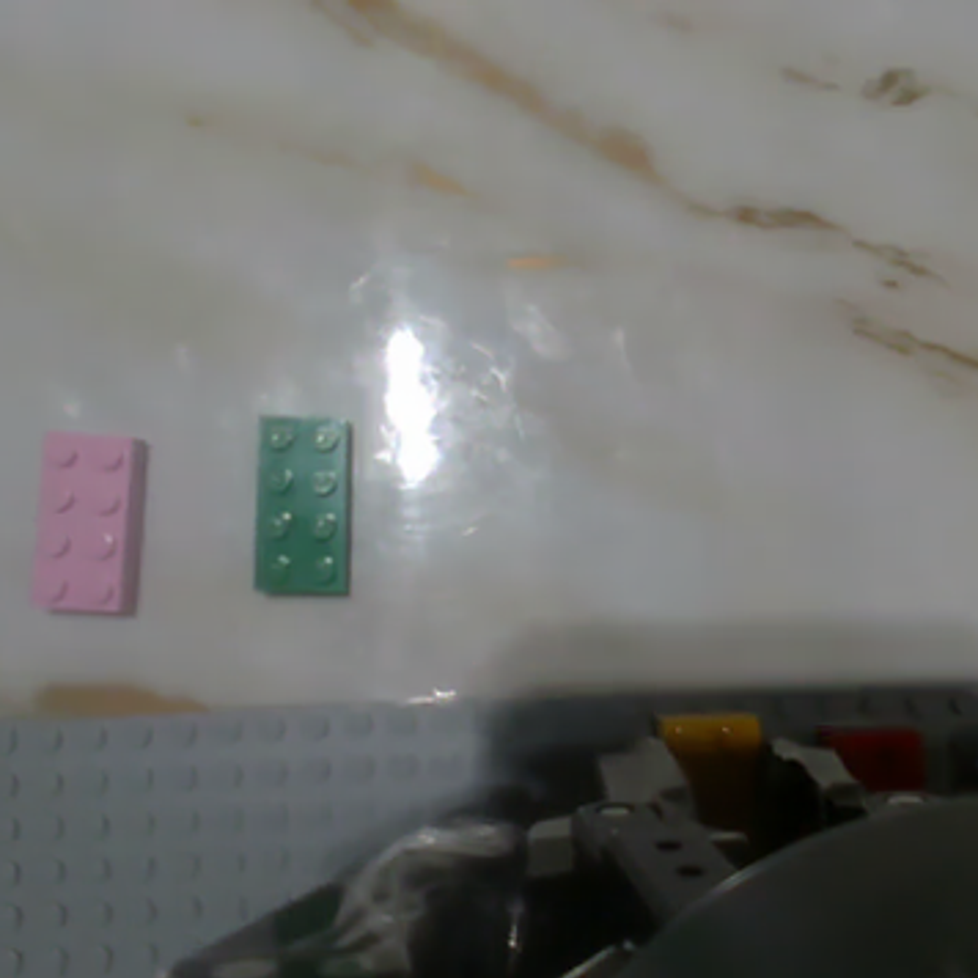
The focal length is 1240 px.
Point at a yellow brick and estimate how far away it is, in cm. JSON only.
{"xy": [707, 734], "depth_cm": 20.0}
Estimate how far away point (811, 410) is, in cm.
23.6
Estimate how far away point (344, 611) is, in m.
0.232
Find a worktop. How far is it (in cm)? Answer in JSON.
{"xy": [704, 276], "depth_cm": 23.7}
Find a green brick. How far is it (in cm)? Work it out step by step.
Pixel: (300, 506)
Edges: (302, 418), (302, 594)
Size in the image = 594 - 418 = 176 px
Real size ~ 3.2 cm
Distance from the camera = focal length * real size / size in the image = 1240 * 3.2 / 176 = 22.5 cm
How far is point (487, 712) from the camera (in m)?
0.229
